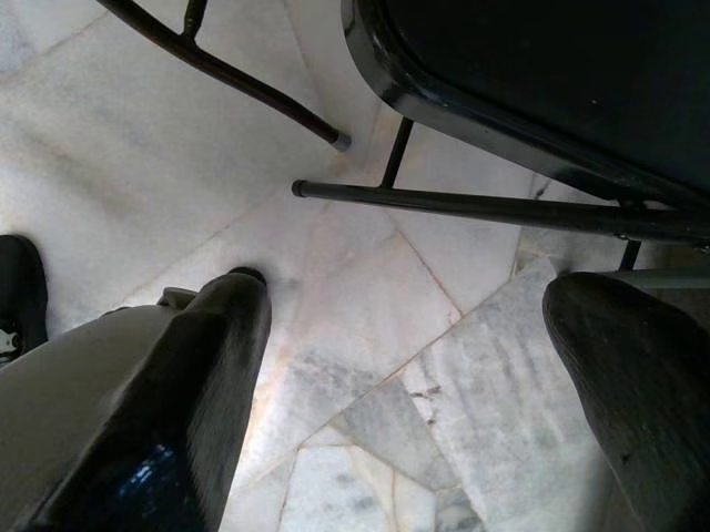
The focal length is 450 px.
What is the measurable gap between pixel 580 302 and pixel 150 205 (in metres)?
0.605

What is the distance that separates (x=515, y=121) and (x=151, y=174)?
0.524 m

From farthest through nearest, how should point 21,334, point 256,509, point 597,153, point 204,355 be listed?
1. point 256,509
2. point 21,334
3. point 597,153
4. point 204,355

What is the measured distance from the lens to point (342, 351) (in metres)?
0.638

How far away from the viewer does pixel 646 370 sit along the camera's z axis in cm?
6.9

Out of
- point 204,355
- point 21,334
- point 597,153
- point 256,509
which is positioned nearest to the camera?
point 204,355

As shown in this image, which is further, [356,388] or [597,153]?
[356,388]

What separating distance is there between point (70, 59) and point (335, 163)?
36.5cm

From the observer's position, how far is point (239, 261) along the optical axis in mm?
613

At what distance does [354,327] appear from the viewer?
63.8cm

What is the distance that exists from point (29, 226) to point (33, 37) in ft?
0.790

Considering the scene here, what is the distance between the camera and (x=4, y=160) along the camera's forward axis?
574mm

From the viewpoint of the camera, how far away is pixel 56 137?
0.579 metres

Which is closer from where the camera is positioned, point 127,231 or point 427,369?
point 127,231

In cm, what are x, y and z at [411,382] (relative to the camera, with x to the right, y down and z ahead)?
(8.2, 18.2, 65.2)

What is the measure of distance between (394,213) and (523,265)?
209 millimetres

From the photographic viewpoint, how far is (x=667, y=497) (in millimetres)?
65

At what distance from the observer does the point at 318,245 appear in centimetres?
62.5

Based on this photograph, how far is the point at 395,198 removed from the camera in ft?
1.482

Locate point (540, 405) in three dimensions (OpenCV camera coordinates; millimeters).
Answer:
(284, 224, 677)

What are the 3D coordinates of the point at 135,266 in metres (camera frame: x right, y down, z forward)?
(-0.294, 0.011, 0.598)

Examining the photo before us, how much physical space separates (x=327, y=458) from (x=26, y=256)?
0.487 m
